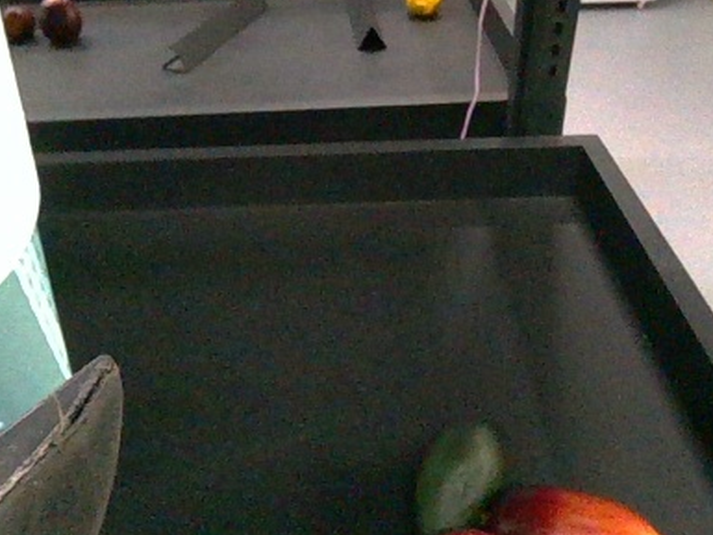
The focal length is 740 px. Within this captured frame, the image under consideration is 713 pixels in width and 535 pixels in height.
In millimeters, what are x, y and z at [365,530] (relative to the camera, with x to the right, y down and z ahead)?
(7, 188, 540)

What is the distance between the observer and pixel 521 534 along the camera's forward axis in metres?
0.49

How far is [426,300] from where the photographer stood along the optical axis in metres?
0.75

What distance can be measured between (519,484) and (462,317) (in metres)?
0.20

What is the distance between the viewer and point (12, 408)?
0.809 ft

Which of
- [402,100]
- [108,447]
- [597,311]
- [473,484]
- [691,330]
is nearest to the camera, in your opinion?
[108,447]

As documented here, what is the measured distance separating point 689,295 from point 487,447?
251mm

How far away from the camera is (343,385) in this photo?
0.66 meters

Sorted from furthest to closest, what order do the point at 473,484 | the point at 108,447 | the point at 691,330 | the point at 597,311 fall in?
the point at 597,311, the point at 691,330, the point at 473,484, the point at 108,447

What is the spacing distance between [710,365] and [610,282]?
0.19 m

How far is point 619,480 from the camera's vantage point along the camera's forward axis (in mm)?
568

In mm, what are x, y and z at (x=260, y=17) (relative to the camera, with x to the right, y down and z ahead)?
(-192, -499, 1443)

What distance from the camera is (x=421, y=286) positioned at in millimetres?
766

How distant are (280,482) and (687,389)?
345 millimetres

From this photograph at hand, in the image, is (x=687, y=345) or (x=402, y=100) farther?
(x=402, y=100)

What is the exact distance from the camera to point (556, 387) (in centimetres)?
64.9

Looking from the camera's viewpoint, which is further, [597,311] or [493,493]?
[597,311]

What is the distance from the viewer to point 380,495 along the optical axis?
1.849 ft

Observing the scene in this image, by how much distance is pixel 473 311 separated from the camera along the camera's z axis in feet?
2.40

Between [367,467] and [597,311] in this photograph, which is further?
[597,311]

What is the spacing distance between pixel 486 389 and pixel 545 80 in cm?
39.6

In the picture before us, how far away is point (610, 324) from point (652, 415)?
0.12 m

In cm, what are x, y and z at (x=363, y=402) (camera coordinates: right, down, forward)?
(0.6, 11.5, 64.0)
